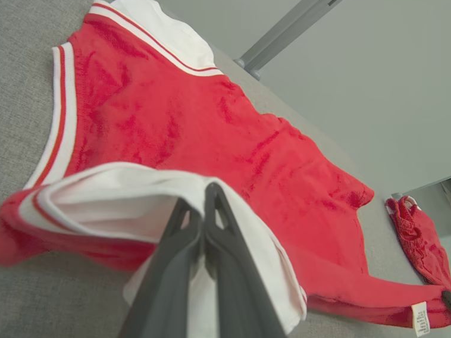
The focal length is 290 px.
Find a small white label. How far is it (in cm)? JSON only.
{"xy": [422, 326], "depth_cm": 28.3}
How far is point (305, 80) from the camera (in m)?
0.821
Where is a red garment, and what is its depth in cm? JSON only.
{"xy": [152, 110], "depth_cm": 24.4}
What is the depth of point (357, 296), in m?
0.266
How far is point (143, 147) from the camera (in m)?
0.220
